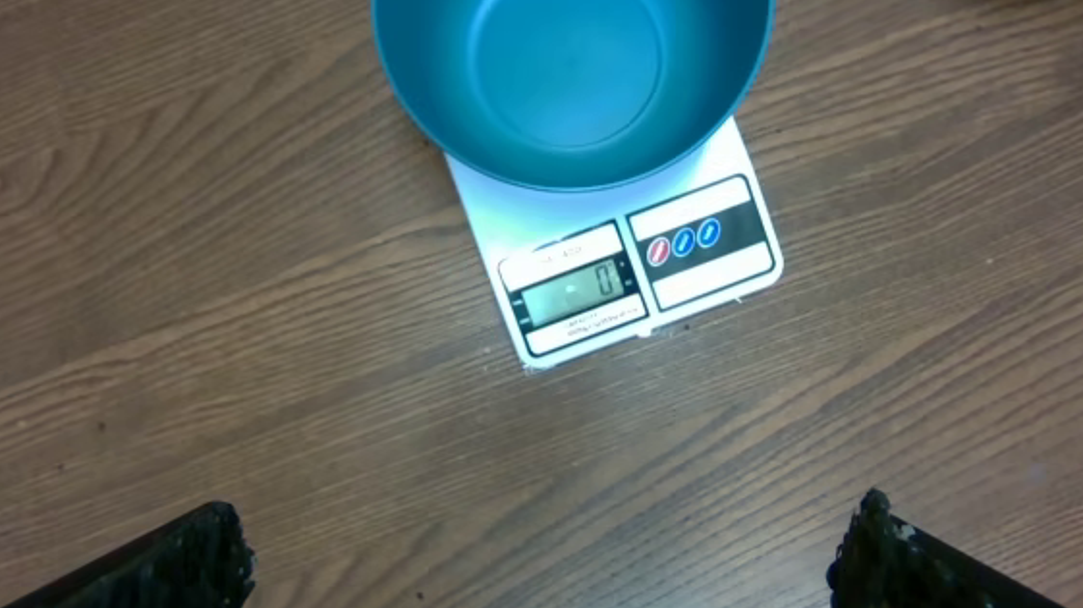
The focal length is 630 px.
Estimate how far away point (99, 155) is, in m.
0.364
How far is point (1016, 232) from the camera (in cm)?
35.2
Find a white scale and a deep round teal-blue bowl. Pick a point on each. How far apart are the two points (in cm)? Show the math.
White scale: pixel (618, 259), depth ≈ 33.6 cm
Deep round teal-blue bowl: pixel (572, 74), depth ≈ 32.9 cm
Gap in the image plane ≈ 10.0 cm
Depth gap = 33.6 - 32.9 = 0.7 cm
Straight-line distance = √(gap in the image plane² + depth gap²) = √(10.0² + 0.7²) = 10.0 cm
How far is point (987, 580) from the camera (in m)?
0.070
